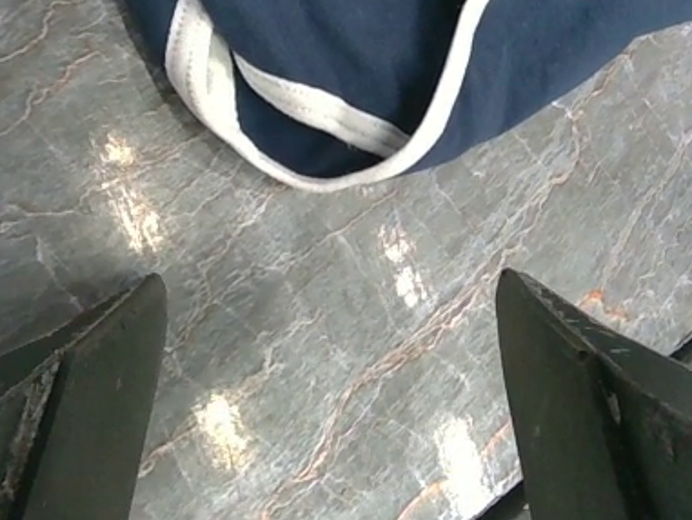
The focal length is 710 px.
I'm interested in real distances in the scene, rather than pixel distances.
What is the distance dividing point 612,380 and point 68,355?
0.07m

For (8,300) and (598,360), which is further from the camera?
(8,300)

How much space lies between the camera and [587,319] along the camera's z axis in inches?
4.60

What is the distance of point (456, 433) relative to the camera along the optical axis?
0.21 m

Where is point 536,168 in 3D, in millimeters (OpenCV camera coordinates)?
(59, -28, 219)

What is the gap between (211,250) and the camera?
161mm

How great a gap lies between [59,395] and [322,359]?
0.09m

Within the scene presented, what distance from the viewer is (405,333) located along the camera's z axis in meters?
0.20

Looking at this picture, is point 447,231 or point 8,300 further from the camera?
point 447,231

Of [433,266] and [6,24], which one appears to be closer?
[6,24]

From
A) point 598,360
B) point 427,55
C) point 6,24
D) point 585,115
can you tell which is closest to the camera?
point 598,360

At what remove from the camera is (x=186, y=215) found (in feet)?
0.51

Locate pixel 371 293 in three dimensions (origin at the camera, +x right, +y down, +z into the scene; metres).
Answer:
(0.006, 0.009, 0.187)

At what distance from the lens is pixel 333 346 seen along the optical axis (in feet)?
0.60

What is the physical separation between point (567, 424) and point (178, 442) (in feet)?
0.30

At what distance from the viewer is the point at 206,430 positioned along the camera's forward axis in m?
0.16

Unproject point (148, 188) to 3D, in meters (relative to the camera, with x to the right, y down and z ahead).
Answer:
(-0.042, -0.015, 0.151)

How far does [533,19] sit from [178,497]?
0.15 m

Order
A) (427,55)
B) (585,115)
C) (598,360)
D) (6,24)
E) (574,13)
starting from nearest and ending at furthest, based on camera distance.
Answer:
(598,360)
(6,24)
(427,55)
(574,13)
(585,115)

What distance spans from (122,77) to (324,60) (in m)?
0.04

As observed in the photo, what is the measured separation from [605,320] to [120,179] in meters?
0.17

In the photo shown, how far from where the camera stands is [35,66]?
0.445ft

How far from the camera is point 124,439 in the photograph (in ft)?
0.40
